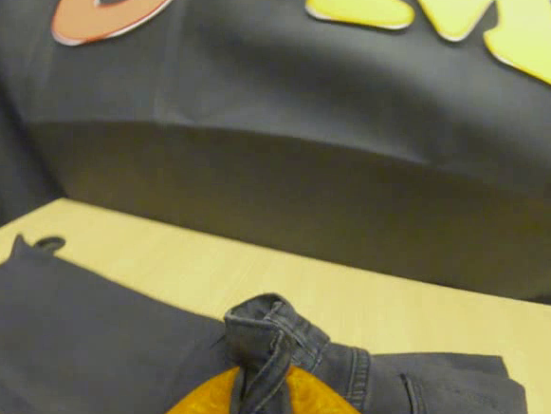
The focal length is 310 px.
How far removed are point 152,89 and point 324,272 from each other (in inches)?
18.20

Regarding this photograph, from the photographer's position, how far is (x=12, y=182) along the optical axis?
1.923ft

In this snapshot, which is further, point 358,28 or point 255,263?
point 255,263

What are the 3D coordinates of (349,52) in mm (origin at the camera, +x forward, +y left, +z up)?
(364, -103, 243)

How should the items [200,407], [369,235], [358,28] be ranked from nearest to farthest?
[200,407] → [358,28] → [369,235]

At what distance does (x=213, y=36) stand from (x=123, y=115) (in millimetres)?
210

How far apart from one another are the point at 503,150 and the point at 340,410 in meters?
0.45

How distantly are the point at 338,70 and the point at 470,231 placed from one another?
34.3 centimetres

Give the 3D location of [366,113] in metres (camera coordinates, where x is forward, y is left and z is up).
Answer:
(0.387, -0.124, 0.147)

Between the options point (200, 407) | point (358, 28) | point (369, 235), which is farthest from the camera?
point (369, 235)

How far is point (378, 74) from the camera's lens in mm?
365

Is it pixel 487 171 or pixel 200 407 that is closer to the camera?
pixel 200 407

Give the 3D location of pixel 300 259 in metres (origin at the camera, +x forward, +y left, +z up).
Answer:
(0.563, -0.047, -0.111)

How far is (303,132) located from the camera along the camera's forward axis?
1.368ft

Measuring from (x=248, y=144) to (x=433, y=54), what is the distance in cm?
31.6

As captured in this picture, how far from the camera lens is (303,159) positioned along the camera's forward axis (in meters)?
0.44

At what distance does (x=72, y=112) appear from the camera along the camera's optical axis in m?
0.47

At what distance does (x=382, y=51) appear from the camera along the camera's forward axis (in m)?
0.35

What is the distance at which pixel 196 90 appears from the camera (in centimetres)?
42.1

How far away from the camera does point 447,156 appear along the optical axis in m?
0.38

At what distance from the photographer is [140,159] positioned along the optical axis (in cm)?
50.2

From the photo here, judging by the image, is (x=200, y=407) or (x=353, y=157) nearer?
(x=200, y=407)

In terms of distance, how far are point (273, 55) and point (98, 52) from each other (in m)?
0.32
